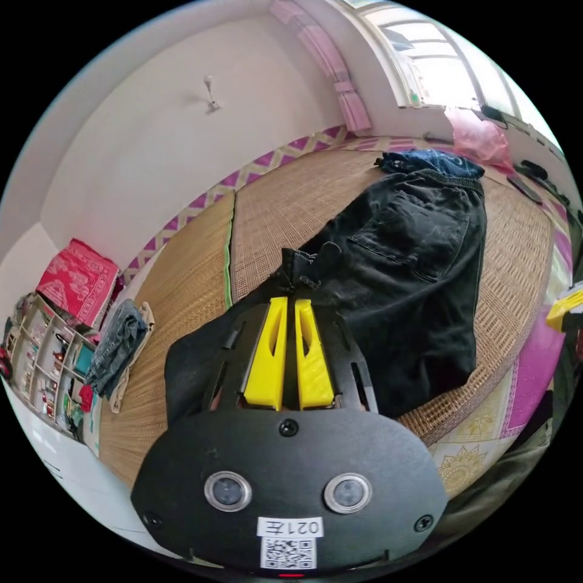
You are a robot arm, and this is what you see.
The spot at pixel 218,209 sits 1.421 m from the camera.
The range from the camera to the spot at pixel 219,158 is 1.530 m.
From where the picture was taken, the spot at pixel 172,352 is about 0.378 m away.
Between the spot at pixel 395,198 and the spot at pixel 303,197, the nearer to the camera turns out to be the spot at pixel 395,198.
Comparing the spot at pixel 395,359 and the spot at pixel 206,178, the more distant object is the spot at pixel 206,178.
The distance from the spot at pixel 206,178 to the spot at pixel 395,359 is 2.427 m.
